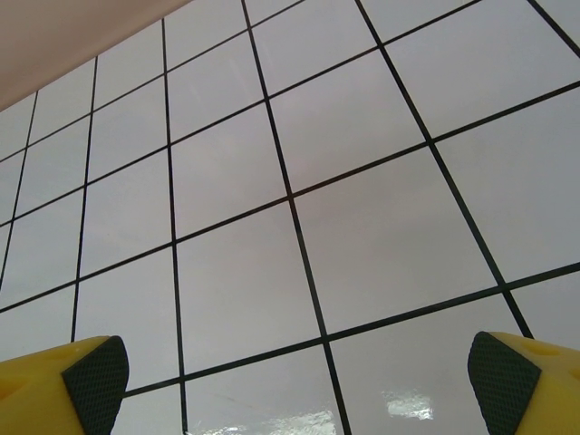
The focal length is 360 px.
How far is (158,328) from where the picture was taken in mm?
254

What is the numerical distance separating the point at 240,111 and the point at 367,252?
0.172m

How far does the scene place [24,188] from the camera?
38.8 centimetres

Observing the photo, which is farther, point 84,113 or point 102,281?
point 84,113

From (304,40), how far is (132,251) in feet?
0.765

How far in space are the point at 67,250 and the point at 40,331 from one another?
0.232 ft

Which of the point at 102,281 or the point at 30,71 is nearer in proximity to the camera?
the point at 102,281

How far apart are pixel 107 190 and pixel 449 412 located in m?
0.321

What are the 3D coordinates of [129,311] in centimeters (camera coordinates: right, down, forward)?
(-12.2, 6.8, 27.0)

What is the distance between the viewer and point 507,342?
0.080m

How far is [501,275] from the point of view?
187 millimetres

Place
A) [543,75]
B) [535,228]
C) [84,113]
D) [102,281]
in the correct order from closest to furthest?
[535,228] < [543,75] < [102,281] < [84,113]

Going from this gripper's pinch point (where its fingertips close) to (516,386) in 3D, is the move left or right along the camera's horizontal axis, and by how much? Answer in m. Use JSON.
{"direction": "right", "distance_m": 0.046}

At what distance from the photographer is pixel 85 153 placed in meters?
0.371

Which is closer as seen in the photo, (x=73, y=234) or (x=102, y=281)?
(x=102, y=281)

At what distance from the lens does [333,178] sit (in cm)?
24.9

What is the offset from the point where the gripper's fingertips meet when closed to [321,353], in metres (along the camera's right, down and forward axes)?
(0.016, 0.042, 0.113)

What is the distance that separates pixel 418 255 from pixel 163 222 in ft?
0.647

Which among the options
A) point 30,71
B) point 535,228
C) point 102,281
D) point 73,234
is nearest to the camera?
point 535,228

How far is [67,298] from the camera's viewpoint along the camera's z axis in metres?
0.299

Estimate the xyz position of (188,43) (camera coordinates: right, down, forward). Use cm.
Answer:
(-10.8, -19.0, 37.9)

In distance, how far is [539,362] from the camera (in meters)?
0.071

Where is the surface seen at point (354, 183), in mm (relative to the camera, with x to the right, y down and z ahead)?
(44, -25, 241)

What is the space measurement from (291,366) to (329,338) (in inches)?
1.10

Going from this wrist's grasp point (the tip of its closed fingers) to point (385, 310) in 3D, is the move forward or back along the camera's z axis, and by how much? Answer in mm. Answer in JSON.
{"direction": "forward", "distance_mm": 109}

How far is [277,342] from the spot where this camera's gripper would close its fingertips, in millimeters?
132

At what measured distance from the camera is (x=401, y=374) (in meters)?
0.187
